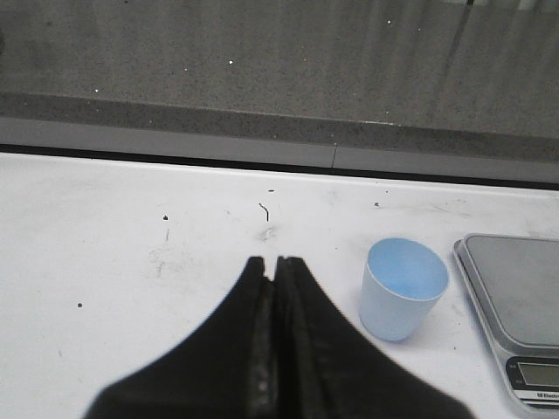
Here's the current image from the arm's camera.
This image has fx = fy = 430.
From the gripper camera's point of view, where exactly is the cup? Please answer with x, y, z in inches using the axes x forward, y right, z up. (17.4, 5.1, -3.5)
